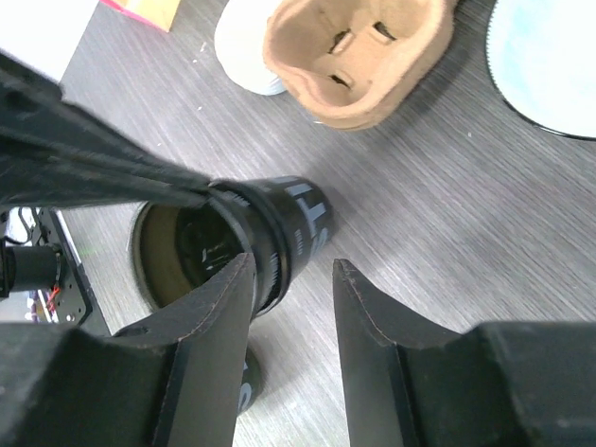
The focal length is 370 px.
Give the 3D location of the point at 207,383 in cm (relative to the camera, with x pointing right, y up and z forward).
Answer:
(-1.9, -3.3, 7.7)

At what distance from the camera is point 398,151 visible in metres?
0.275

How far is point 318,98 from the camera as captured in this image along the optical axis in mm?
229

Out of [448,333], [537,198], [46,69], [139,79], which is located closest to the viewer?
[448,333]

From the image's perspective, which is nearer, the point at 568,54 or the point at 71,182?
the point at 71,182

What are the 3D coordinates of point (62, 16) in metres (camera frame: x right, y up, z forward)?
(-0.369, 0.325, 0.576)

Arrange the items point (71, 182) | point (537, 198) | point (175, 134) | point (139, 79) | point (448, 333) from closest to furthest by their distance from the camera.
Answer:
point (448, 333)
point (71, 182)
point (537, 198)
point (175, 134)
point (139, 79)

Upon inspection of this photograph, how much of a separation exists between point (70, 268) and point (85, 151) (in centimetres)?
44.3

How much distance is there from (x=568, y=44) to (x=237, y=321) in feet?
0.752

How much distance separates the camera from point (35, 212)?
572 millimetres

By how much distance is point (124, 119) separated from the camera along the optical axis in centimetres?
47.0

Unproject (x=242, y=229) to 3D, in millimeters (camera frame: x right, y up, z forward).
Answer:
(-26, -3, 175)

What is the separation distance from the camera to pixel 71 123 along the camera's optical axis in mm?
133

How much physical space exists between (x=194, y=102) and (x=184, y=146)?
4.8 centimetres

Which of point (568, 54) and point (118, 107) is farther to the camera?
point (118, 107)

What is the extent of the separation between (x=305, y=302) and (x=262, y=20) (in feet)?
0.798

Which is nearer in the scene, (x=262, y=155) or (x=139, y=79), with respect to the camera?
(x=262, y=155)

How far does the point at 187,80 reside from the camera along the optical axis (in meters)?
0.408

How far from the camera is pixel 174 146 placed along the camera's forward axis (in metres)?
0.414

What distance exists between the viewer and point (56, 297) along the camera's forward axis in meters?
0.523

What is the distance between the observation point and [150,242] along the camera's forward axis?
214 mm

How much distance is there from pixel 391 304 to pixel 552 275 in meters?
0.181

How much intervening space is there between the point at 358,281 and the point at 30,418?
91 mm
